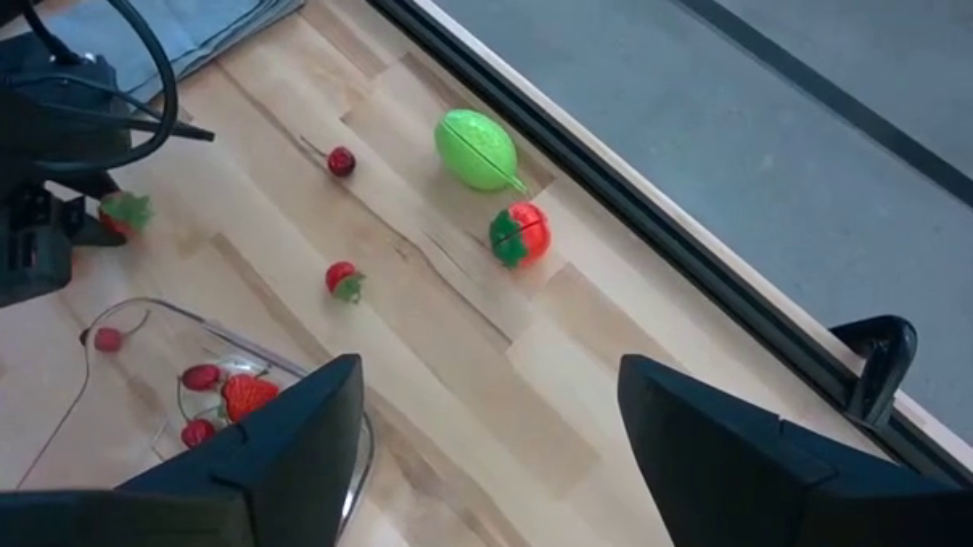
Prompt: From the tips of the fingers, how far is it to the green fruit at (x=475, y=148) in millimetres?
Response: 294mm

